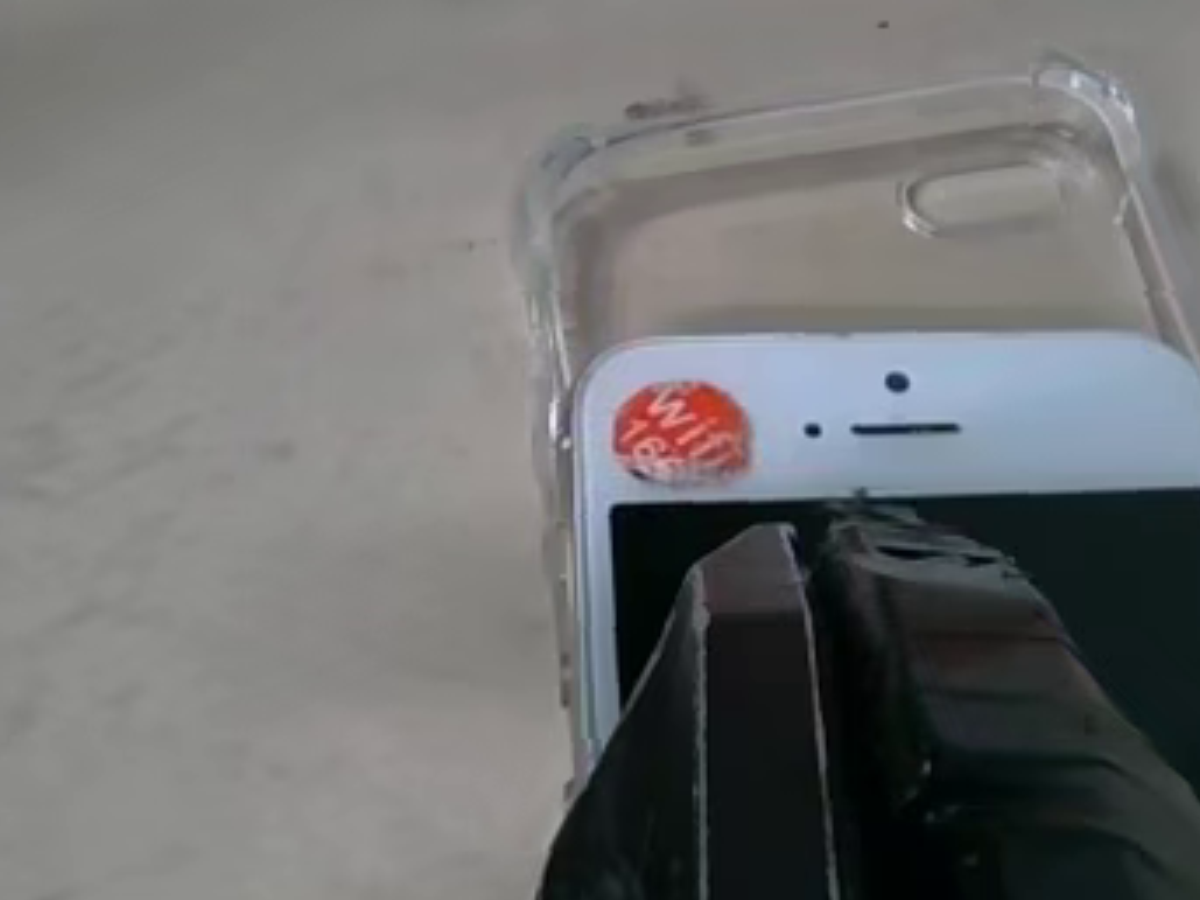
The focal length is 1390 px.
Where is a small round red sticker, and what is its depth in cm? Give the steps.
Position in the image: (676, 428)
Edges: (613, 432), (750, 432)
Apparent size = 750 - 613 = 137 px
Actual size ≈ 1.2 cm
Distance from the camera = focal length × actual size / apparent size = 1390 × 1.2 / 137 = 12.2 cm
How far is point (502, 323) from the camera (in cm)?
13.2
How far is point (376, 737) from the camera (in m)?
0.12
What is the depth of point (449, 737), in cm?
11.6
